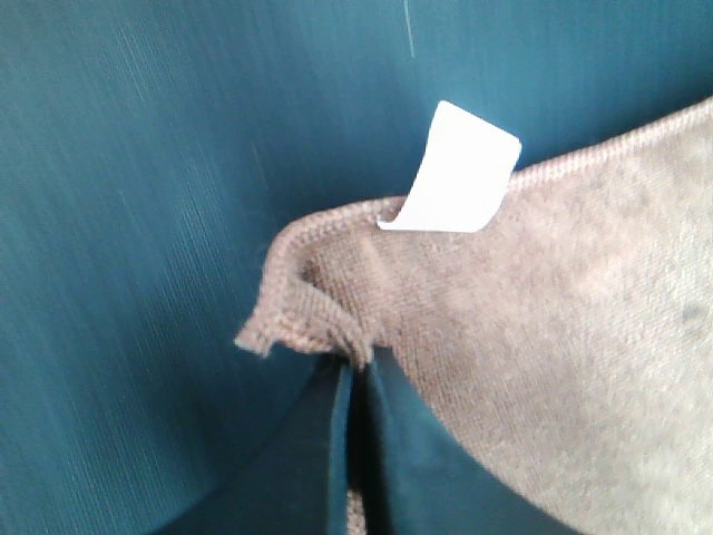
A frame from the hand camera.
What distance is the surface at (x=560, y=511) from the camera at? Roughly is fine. 17 centimetres.
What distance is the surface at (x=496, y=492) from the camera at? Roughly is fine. 7 centimetres.
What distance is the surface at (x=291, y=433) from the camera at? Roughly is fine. 8 centimetres.
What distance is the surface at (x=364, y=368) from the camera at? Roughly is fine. 10 centimetres.
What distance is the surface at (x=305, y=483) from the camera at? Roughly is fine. 7 centimetres.
